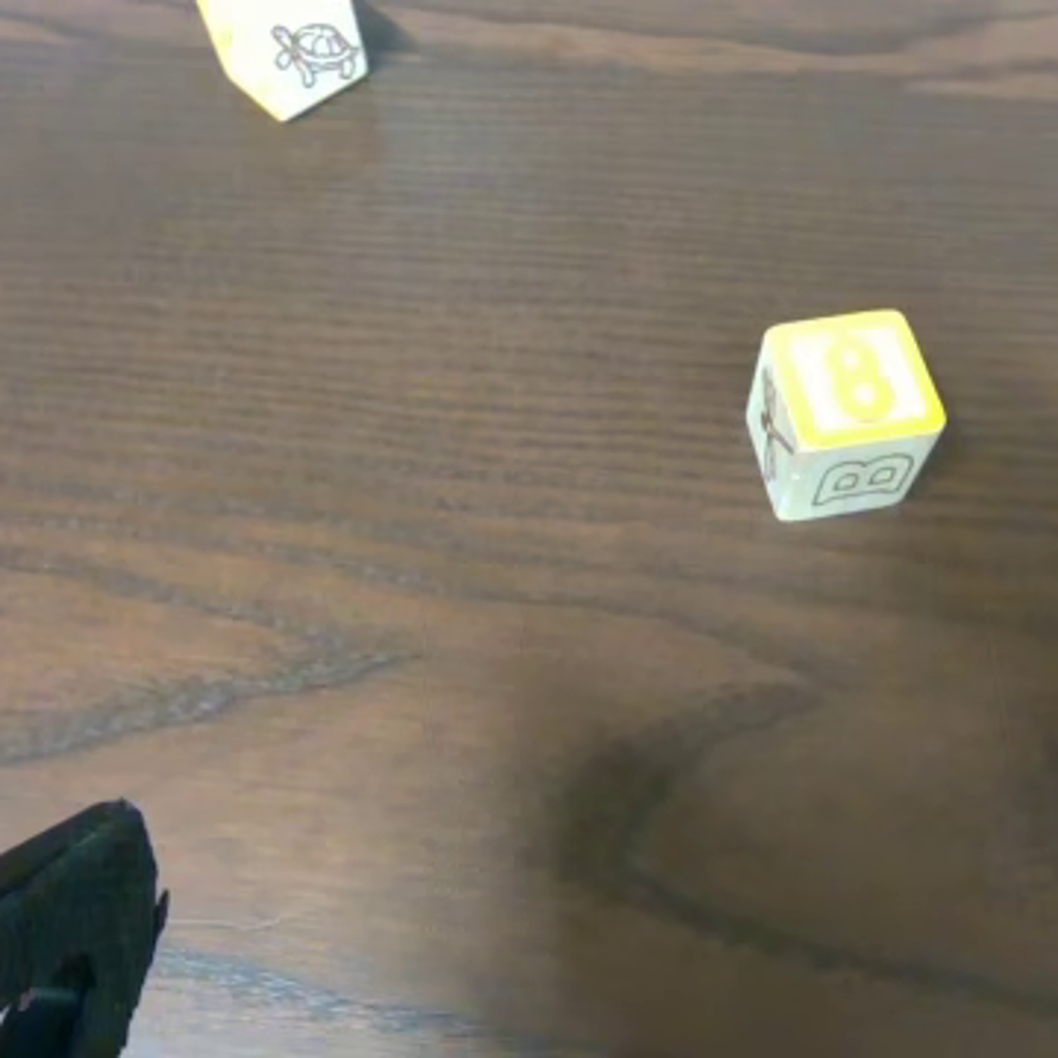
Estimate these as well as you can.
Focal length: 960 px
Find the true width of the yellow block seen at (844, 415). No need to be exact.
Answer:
4cm or so.
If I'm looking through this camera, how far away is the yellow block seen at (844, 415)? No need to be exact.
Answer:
Looks like 18cm.
